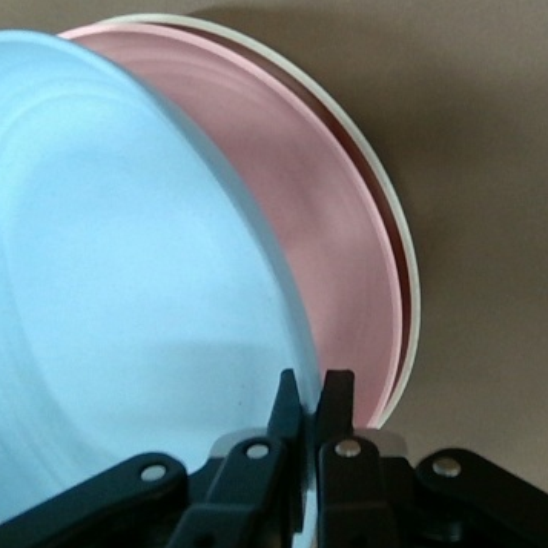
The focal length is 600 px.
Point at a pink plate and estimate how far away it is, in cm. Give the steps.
Pixel: (316, 198)
Endpoints: (158, 26), (408, 355)
Apparent size = √((408 - 158)² + (355 - 26)²) = 413 px
Physical size ≈ 13.9 cm
Distance from the camera = focal length · physical size / apparent size = 600 · 13.9 / 413 = 20.2 cm
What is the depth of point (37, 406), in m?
0.217
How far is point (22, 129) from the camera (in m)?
0.186
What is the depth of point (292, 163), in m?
0.197
